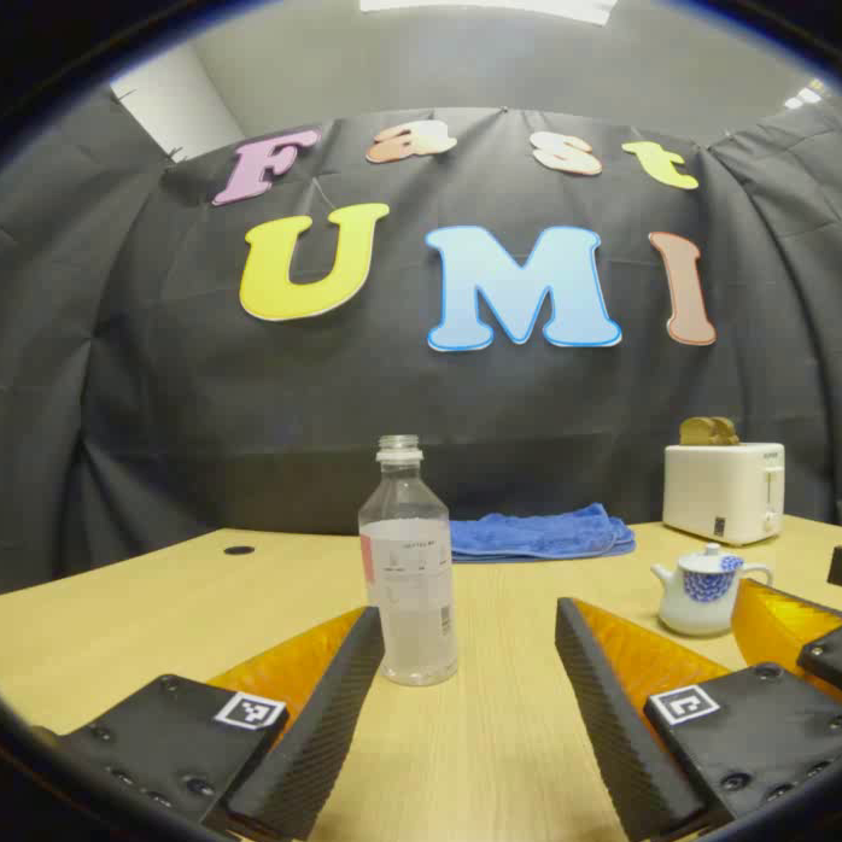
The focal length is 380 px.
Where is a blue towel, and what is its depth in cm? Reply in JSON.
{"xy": [572, 534], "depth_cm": 58.6}
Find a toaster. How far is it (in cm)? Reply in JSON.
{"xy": [723, 502], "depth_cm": 49.6}
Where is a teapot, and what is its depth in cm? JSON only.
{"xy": [701, 586], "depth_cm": 24.9}
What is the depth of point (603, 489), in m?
0.711
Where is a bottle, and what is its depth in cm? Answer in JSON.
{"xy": [405, 522], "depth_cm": 23.6}
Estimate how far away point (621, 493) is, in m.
0.711
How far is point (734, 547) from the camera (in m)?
0.472
